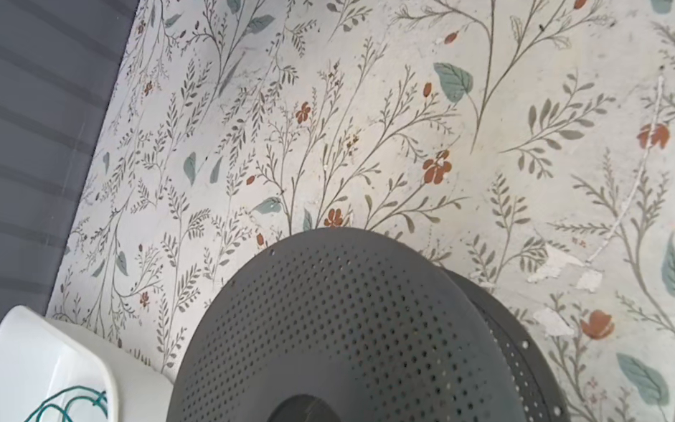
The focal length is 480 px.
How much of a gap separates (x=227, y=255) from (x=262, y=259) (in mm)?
133

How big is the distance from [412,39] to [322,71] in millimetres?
75

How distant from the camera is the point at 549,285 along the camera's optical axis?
0.223 m

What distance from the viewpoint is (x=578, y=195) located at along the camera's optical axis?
0.227m

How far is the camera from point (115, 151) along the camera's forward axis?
1.786 feet

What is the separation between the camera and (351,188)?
31.6cm

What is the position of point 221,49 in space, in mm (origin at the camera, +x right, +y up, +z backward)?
(-106, 135, -462)

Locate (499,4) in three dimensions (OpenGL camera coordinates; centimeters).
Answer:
(9.2, 10.7, -28.7)

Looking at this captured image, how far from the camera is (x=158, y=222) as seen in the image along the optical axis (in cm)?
44.8

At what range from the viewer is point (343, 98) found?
1.126 feet

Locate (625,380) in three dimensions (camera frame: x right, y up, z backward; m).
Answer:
(0.119, -0.066, -0.193)

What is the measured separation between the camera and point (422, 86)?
0.304 meters

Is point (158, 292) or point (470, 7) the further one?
point (158, 292)

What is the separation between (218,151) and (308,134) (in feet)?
0.341

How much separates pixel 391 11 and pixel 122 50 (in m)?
0.438

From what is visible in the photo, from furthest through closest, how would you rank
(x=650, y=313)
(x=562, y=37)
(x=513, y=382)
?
(x=562, y=37)
(x=650, y=313)
(x=513, y=382)

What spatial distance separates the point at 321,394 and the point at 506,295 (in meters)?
0.101

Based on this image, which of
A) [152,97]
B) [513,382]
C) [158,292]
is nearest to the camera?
[513,382]

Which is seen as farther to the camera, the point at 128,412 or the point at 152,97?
the point at 152,97

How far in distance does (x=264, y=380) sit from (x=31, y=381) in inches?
14.30

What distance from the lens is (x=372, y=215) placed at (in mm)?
299

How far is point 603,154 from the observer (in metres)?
0.226
